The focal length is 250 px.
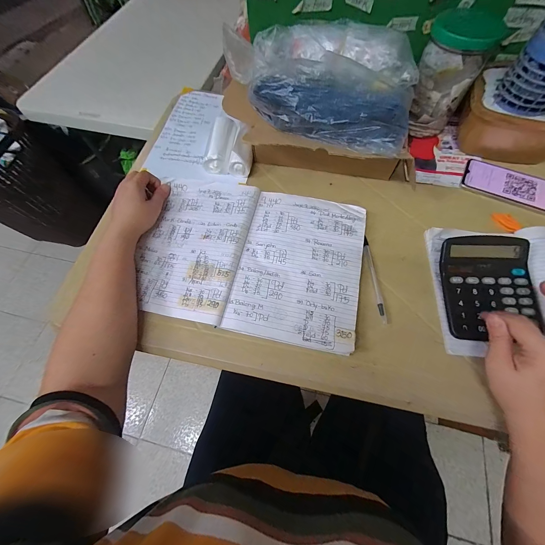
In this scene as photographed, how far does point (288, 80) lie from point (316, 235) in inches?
8.92

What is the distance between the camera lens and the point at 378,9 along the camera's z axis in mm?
412

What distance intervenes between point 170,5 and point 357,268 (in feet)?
5.694

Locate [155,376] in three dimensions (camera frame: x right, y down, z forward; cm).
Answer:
(-45.3, 40.2, 95.4)

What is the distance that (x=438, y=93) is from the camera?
16.82 inches

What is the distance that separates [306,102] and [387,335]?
0.359m

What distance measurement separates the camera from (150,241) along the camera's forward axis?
0.415 metres

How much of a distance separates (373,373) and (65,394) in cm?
36.3

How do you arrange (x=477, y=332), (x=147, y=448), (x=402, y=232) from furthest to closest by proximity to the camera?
(x=147, y=448) > (x=402, y=232) > (x=477, y=332)

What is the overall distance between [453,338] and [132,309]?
0.444m

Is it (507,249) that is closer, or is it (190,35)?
(507,249)

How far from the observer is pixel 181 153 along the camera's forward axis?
502 millimetres

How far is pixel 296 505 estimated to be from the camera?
9.91 inches

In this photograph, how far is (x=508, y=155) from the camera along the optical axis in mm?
442

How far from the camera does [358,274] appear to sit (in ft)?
1.225

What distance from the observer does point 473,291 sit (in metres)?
0.344

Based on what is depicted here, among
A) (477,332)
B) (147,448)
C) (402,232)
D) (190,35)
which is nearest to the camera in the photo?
(477,332)

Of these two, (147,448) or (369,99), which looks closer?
(369,99)

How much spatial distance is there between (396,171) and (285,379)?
41.0 centimetres

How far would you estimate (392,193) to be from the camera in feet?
1.490

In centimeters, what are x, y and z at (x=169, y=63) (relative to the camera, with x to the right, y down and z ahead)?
(-57.9, -117.8, 138.6)

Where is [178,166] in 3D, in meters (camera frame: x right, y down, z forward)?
(-0.184, -0.207, 0.482)
